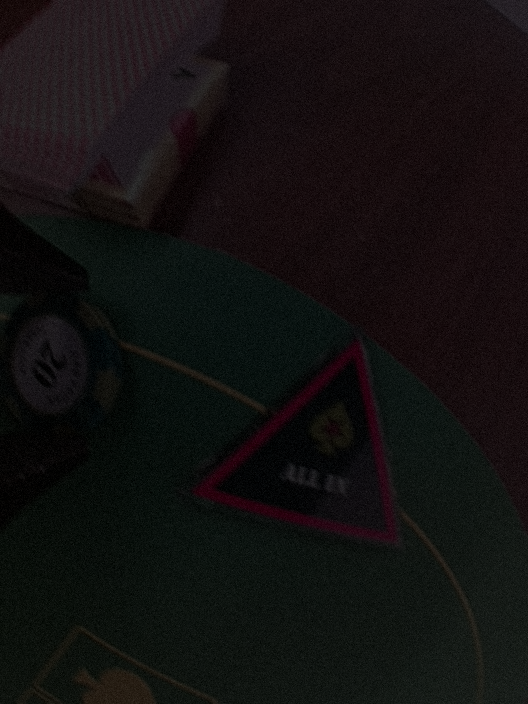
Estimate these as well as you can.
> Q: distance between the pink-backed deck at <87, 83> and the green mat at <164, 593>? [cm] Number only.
14.9
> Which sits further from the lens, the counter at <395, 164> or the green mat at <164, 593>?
counter
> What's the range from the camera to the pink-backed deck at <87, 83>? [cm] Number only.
7.5
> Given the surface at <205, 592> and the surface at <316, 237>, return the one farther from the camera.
surface at <316, 237>
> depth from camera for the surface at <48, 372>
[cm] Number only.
8.9
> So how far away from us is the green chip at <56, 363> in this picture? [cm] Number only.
8.9
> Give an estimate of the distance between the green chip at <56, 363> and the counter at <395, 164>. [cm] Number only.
13.6
